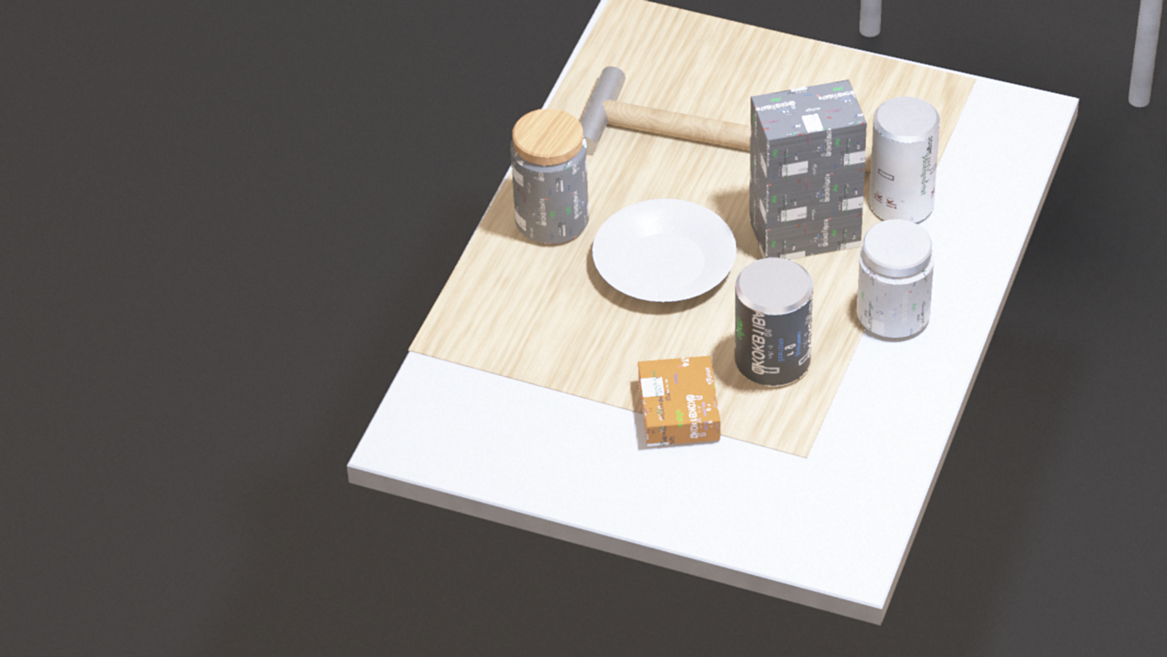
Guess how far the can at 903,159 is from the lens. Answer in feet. The range from the camera to the can at 903,159 is 10.6 ft.
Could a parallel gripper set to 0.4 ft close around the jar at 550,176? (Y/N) Y
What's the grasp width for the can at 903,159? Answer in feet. The width of the can at 903,159 is 0.2 ft.
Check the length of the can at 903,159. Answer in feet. In the real world, the longest dimension of the can at 903,159 is about 0.4 ft.
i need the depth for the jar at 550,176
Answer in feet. The z-distance from the camera to the jar at 550,176 is 10.5 ft.
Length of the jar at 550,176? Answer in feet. Measured end to end, the jar at 550,176 is approximately 0.5 ft.
